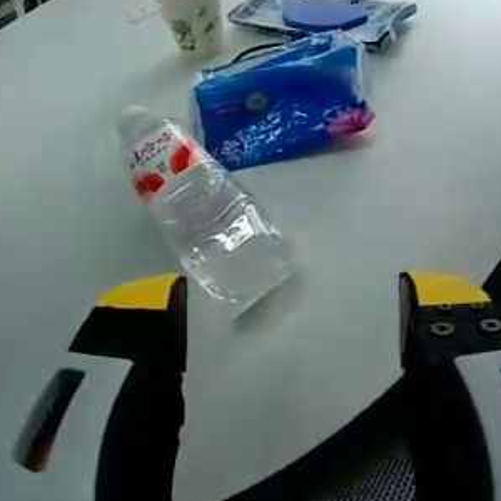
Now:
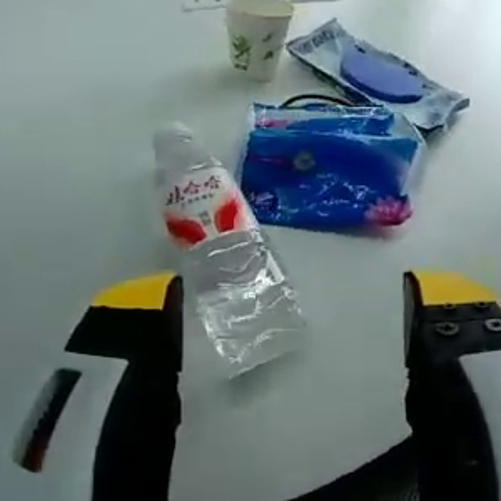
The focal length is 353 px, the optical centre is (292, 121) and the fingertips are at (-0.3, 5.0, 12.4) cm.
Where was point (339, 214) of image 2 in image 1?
[301, 137]
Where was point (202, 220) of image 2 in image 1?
[160, 169]
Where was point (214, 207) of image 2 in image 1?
[168, 156]
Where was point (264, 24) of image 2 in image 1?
[195, 0]
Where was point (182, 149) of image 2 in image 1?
[141, 124]
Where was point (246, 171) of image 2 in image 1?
[206, 128]
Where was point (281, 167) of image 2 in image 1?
[237, 114]
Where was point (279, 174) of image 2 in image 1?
[237, 120]
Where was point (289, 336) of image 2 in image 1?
[281, 267]
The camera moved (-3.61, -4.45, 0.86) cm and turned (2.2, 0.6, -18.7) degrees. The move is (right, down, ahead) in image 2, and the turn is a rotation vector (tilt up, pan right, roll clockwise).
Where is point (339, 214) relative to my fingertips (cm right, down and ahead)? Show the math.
Same point in image 1: (301, 137)
Lens distortion: small
With the camera's turn undone = (301, 137) rotated by (-2.2, -0.6, 18.7) degrees = (290, 152)
Disparity in y = 152 - 214 = -62 px
Pixels from centre = 152 - 121 = 31 px
Depth = (focal length · move down - pixels from centre · move ahead) / disparity = (353 · (-4.45) - 31 · 0.86) / (-62) = (-1570.85 - 26.66) / (-62) = -1597.51 / (-62) = 25.8 cm
Right of the camera ≈ 3.5 cm
Down from the camera ≈ 7.0 cm
From the fingertips = (right, down, depth) - fingertips = (3.5, 7.0, 25.8) - (-0.3, 5.0, 12.4) = (3.8, 2.0, 13.4) cm
Would the fingertips close on that exact spot? no
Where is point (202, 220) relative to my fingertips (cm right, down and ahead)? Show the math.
Same point in image 1: (160, 169)
Lens distortion: small
With the camera's turn undone = (160, 169) rotated by (-2.2, -0.6, 18.7) degrees = (145, 137)
Disparity in y = 137 - 220 = -83 px
Pixels from centre = 137 - 121 = 16 px
Depth = (focal length · move down - pixels from centre · move ahead) / disparity = (353 · (-4.45) - 16 · 0.86) / (-83) = (-1570.85 - 13.76) / (-83) = -1584.61 / (-83) = 19.1 cm
Right of the camera ≈ -5.1 cm
Down from the camera ≈ 5.6 cm
From the fingertips = (right, down, depth) - fingertips = (-5.1, 5.6, 19.1) - (-0.3, 5.0, 12.4) = (-4.8, 0.6, 6.7) cm
Would the fingertips close on that exact spot? no
